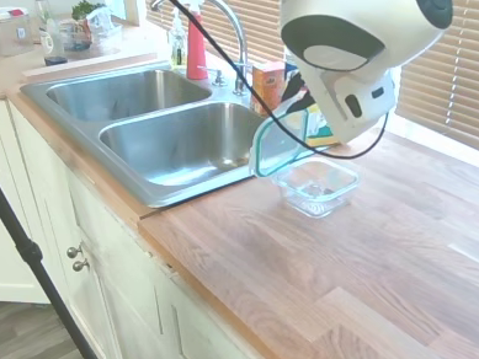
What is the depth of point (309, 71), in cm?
68.4
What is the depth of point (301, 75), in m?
0.72
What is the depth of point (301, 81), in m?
0.72
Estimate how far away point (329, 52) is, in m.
0.50
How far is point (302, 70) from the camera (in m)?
0.70
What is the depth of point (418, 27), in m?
0.49
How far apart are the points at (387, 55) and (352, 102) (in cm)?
9.3
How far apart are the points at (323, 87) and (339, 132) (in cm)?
6.6
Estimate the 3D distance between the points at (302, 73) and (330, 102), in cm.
6.4
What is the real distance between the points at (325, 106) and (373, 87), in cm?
9.0
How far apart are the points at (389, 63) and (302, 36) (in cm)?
11.9
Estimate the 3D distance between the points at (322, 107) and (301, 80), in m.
0.06
